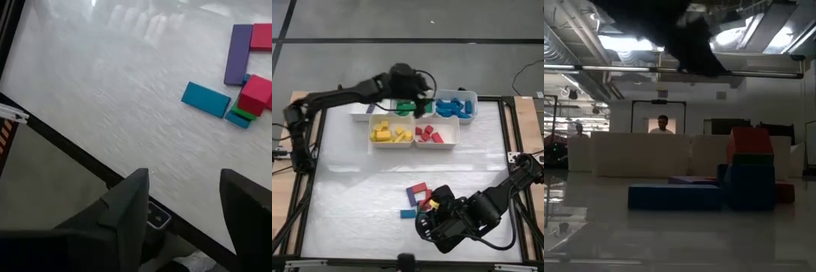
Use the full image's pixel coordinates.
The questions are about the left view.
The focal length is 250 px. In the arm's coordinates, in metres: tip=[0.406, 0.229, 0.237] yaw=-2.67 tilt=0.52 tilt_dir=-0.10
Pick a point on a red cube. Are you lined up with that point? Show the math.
Red cube: at (255, 94)
Where the gripper would land: (253, 137)
Offset right in the picture: about 0.007 m
Offset up in the picture: about 0.051 m
Picture right, in the arm's axes = (cos(yaw), sin(yaw)) = (cos(-2.67), sin(-2.67)) = (-0.891, -0.454)
Picture up, in the arm's axes = (-sin(yaw), cos(yaw)) = (0.454, -0.891)
Move = offset right * picture right + offset up * picture up = 0.007 * (-0.891, -0.454) + 0.051 * (0.454, -0.891) = (0.017, -0.049) m
Target = tip + move = (0.406, 0.229) + (0.017, -0.049) = (0.423, 0.180) m
Distance to move = sqrt(0.017^2 + (-0.049)^2) = 0.052 m
Lined up (within 0.02 m)? 0.052 >= 0.02, so no
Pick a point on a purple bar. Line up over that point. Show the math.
Purple bar: at (238, 55)
Where the gripper would land: (253, 137)
Offset right in the picture: about -0.018 m
Offset up in the picture: about 0.103 m
Picture right, in the arm's axes = (cos(yaw), sin(yaw)) = (cos(-2.67), sin(-2.67)) = (-0.891, -0.454)
Picture up, in the arm's axes = (-sin(yaw), cos(yaw)) = (0.454, -0.891)
Move = offset right * picture right + offset up * picture up = -0.018 * (-0.891, -0.454) + 0.103 * (0.454, -0.891) = (0.063, -0.084) m
Target = tip + move = (0.406, 0.229) + (0.063, -0.084) = (0.469, 0.145) m
Distance to move = sqrt(0.063^2 + (-0.084)^2) = 0.105 m
Lined up before the move (within 0.02 m)? 0.105 >= 0.02, so no
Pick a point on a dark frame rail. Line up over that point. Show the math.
Dark frame rail: at (75, 151)
Where the gripper would land: (253, 137)
Offset right in the picture: about -0.295 m
Offset up in the picture: about -0.036 m
Picture right, in the arm's axes = (cos(yaw), sin(yaw)) = (cos(-2.67), sin(-2.67)) = (-0.891, -0.454)
Picture up, in the arm's axes = (-sin(yaw), cos(yaw)) = (0.454, -0.891)
Move = offset right * picture right + offset up * picture up = -0.295 * (-0.891, -0.454) + (-0.036) * (0.454, -0.891) = (0.247, 0.166) m
Target = tip + move = (0.406, 0.229) + (0.247, 0.166) = (0.653, 0.395) m
Distance to move = sqrt(0.247^2 + 0.166^2) = 0.298 m
Lined up before the move (within 0.02 m)? 0.298 >= 0.02, so no
